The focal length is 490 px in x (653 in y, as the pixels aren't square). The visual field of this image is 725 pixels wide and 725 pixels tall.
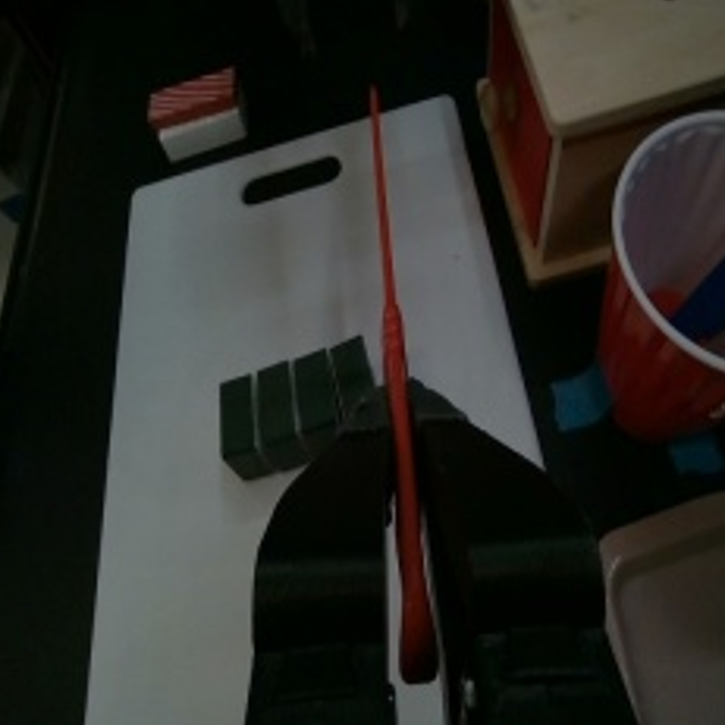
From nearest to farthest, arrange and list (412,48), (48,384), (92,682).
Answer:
(92,682)
(48,384)
(412,48)

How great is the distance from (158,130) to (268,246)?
138mm

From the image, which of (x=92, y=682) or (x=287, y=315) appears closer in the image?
(x=92, y=682)

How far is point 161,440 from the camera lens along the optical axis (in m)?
0.337

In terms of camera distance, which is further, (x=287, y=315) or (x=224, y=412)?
(x=287, y=315)

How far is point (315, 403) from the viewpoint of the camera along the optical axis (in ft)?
0.925

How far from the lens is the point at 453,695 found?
3.94 inches

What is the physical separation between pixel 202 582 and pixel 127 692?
58 mm

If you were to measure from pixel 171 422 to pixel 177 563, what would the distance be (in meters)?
0.074

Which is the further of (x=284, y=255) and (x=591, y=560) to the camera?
(x=284, y=255)

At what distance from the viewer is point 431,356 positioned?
12.67 inches

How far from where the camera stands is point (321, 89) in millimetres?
437

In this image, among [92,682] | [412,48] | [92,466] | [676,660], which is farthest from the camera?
[412,48]

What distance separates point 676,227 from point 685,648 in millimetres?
160

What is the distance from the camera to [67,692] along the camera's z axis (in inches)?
11.35

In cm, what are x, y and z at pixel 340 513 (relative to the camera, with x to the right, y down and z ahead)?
(-0.4, 1.9, 8.3)

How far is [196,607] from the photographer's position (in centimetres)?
29.1

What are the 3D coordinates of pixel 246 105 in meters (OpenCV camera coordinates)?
(-0.106, -0.176, 0.447)

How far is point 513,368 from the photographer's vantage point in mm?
308

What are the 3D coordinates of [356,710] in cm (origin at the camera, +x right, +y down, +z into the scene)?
(-0.1, 3.6, 6.7)

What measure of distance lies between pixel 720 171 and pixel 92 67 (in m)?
0.561

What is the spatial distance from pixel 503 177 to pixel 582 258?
2.93 inches

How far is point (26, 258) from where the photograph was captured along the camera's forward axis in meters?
0.427
